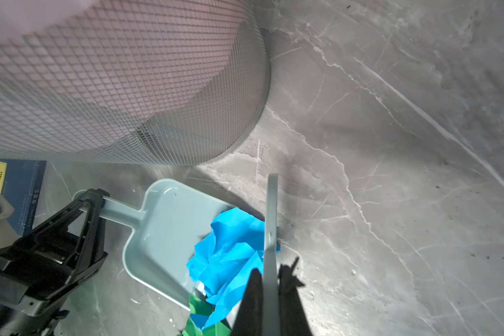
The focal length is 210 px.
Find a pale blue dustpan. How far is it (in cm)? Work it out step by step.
Location: (170, 223)
Opposite edges: (100, 210), (194, 250)
Size in the image = √((194 − 100)² + (250 − 210)²) = 102 px
Real size ≈ 12.0 cm
Distance from the camera = focal length × real size / size in the image = 210 × 12.0 / 102 = 24.7 cm
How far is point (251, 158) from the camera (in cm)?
25.6
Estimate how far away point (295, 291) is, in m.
0.08
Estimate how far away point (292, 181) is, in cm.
23.8
